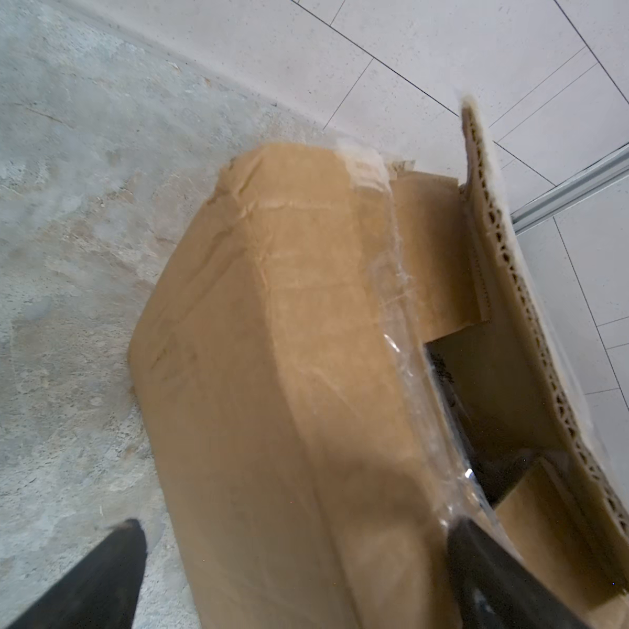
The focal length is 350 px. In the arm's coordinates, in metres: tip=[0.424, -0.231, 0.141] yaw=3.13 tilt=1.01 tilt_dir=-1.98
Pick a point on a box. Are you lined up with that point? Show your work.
Box: pixel (271, 354)
Spot straight below the gripper: (291, 538)
Offset right in the image ≈ -0.021 m
Offset up in the image ≈ 0.036 m
Image right, in the arm's axes = (cos(yaw), sin(yaw)) = (cos(3.13), sin(3.13)) = (-1.000, 0.012)
Image up, in the arm's axes = (-sin(yaw), cos(yaw)) = (-0.012, -1.000)
Move = offset right × image right + offset up × image up = -0.021 × (-1.000, 0.012) + 0.036 × (-0.012, -1.000) = (0.021, -0.036) m
Goal = tip + move = (0.424, -0.231) + (0.021, -0.036) = (0.445, -0.267) m
Length of the move = √(0.021² + (-0.036)²) = 0.042 m
Lined up (within 0.02 m)? 0.042 ≥ 0.02, so no
